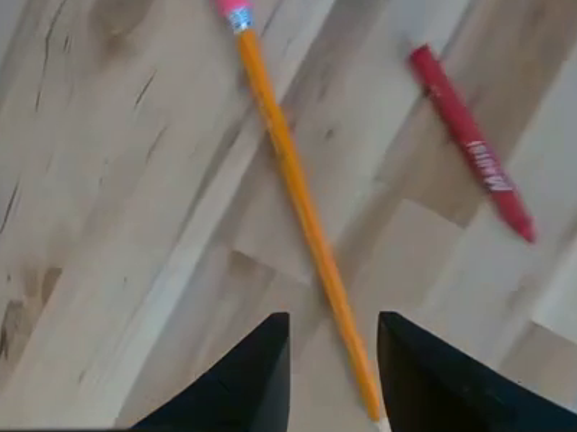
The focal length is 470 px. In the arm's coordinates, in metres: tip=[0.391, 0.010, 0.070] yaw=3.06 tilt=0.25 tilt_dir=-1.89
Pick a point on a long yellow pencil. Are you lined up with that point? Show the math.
Long yellow pencil: at (305, 209)
Going straight down, the gripper lands at: (311, 274)
Offset right in the picture ≈ -0.002 m
Offset up in the picture ≈ 0.026 m
Picture right, in the arm's axes = (cos(yaw), sin(yaw)) = (cos(3.06), sin(3.06)) = (-0.997, 0.082)
Picture up, in the arm's axes = (-sin(yaw), cos(yaw)) = (-0.082, -0.997)
Move = offset right × picture right + offset up × picture up = -0.002 × (-0.997, 0.082) + 0.026 × (-0.082, -0.997) = (0.000, -0.026) m
Goal = tip + move = (0.391, 0.010) + (0.000, -0.026) = (0.391, -0.016) m
Length of the move = √(0.000² + (-0.026)²) = 0.026 m
Lined up (within 0.02 m)? 0.026 ≥ 0.02, so no
